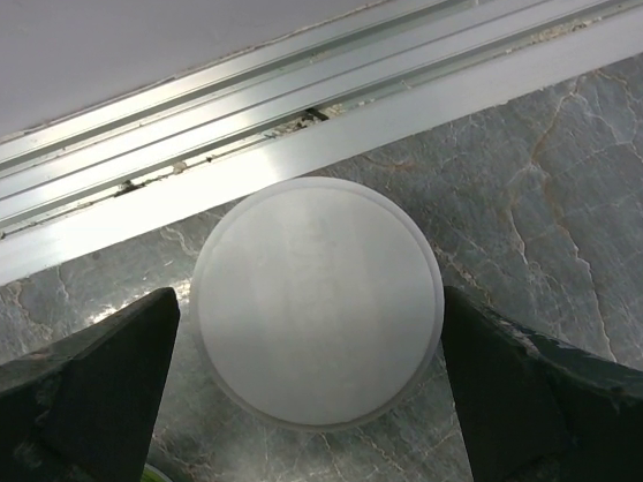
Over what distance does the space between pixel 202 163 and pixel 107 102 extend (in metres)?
0.076

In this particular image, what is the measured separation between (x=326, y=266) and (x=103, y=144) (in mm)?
174

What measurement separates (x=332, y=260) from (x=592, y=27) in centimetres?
18.2

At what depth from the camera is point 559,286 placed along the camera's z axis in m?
0.187

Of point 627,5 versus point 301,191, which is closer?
point 301,191

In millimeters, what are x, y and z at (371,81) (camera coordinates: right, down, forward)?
(24, -76, 213)

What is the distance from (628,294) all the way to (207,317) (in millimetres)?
172

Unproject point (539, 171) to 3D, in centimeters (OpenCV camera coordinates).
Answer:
(9.1, -2.9, 18.9)

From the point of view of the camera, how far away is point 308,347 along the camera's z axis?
0.113m

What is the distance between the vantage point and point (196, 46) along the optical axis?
23.6cm

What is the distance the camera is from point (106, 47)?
23.0cm

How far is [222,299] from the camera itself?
114 millimetres

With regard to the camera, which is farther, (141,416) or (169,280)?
(169,280)

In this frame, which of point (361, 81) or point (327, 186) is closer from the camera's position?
point (327, 186)

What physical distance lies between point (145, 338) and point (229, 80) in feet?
0.521

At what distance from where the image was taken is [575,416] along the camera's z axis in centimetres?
6.9

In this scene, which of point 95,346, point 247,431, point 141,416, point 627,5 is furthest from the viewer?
point 627,5

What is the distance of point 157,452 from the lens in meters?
0.184

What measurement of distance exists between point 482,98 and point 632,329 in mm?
114

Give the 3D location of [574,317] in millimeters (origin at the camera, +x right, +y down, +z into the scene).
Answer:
(105, 32, 187)

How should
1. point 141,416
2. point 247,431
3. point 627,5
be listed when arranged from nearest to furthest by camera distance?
point 141,416
point 247,431
point 627,5

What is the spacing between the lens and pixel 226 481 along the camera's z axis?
184 mm

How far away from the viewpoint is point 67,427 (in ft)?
0.278
